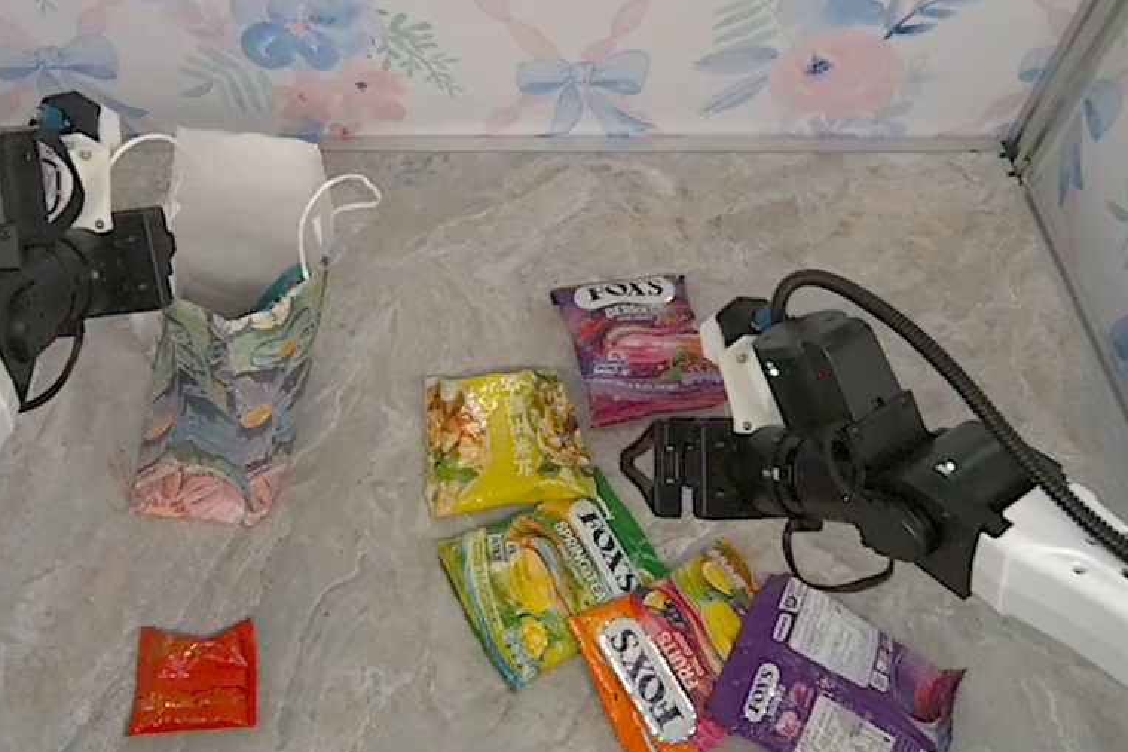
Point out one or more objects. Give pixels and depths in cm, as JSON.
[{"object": "orange Fox's candy bag", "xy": [659, 684], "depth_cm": 83.9}, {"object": "purple candy bag back side", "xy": [806, 681], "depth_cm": 82.8}, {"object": "green lemon candy bag", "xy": [522, 586], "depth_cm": 88.2}, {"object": "small red snack packet", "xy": [183, 684], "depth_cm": 84.4}, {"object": "yellow candy bag", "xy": [497, 439], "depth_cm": 96.9}]
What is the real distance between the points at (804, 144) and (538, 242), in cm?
35.3
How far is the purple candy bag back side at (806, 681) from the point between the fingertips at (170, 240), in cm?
57.7
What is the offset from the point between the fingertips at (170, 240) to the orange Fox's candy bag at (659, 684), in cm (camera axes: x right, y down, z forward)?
36.6, 33.6, 1.6
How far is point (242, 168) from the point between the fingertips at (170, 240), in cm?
10.2
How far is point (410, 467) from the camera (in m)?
0.983
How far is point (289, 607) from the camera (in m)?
0.905
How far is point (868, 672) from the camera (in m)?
0.831
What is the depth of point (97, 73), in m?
1.200
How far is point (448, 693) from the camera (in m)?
0.860
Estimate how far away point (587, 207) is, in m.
1.181
